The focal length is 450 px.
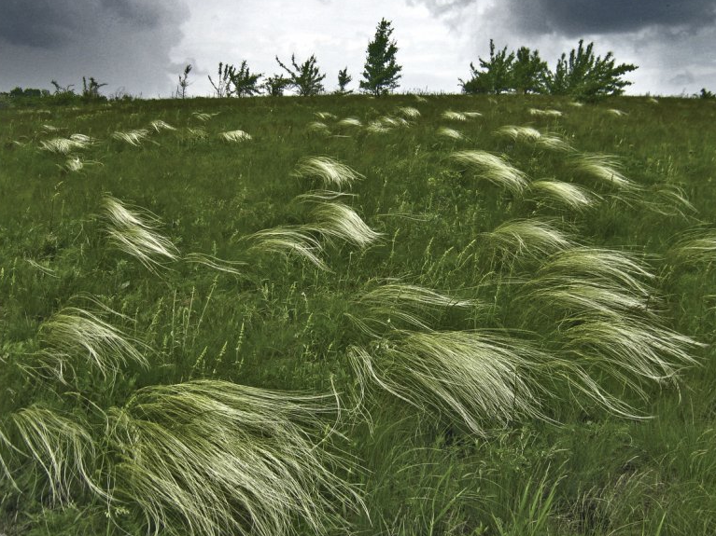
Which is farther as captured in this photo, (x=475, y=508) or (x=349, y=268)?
(x=349, y=268)

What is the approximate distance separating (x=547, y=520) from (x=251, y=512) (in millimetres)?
966

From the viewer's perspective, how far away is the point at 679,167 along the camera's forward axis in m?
5.49

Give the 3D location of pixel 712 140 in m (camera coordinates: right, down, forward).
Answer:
(5.66, -2.04, 7.06)

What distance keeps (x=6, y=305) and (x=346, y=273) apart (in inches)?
81.5

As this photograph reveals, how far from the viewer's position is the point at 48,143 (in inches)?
292

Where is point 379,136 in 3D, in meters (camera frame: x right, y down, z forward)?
(0.37, -2.21, 7.53)

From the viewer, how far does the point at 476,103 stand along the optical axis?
1381cm

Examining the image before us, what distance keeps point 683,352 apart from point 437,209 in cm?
247

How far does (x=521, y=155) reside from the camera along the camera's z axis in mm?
6196

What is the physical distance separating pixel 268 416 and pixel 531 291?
1836 mm

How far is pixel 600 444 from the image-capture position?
5.83ft

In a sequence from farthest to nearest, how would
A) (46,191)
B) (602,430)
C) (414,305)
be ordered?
(46,191) > (414,305) > (602,430)

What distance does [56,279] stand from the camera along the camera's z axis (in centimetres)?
305

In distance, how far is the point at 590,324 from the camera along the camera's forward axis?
2.43m

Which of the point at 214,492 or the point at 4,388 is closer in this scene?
the point at 214,492

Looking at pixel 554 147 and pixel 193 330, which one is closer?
pixel 193 330

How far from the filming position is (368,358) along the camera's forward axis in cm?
222

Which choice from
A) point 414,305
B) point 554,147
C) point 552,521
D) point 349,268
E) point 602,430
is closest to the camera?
point 552,521

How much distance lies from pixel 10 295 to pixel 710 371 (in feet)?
12.7

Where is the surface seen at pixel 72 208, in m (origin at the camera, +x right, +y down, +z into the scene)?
(-2.68, -0.57, 4.30)

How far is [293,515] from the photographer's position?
5.25 feet

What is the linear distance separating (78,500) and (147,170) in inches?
195
